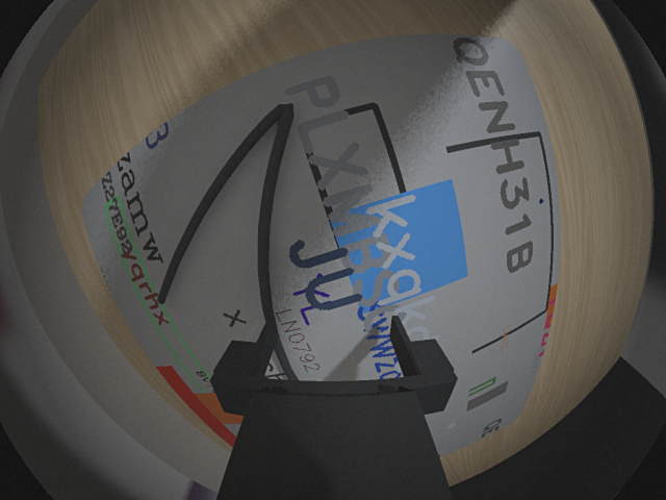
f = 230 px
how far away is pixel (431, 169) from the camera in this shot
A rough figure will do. 10 cm.
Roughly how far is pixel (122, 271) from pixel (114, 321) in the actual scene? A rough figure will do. 6 cm.
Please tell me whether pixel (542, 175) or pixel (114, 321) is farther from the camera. Pixel (114, 321).
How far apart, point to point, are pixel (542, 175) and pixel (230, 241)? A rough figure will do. 19 cm.
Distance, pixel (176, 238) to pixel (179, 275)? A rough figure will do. 2 cm.
